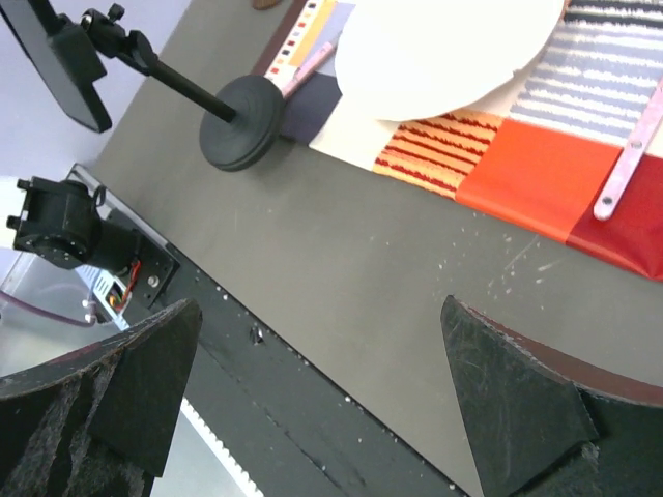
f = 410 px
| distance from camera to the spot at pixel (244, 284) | 447mm |
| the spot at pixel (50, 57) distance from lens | 280mm |
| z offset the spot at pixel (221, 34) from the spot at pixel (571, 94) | 302mm |
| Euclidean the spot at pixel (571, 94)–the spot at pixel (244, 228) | 344mm |
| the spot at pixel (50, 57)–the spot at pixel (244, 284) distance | 260mm |
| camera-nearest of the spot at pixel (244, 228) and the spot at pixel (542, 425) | the spot at pixel (542, 425) |
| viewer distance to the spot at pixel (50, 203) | 440mm |
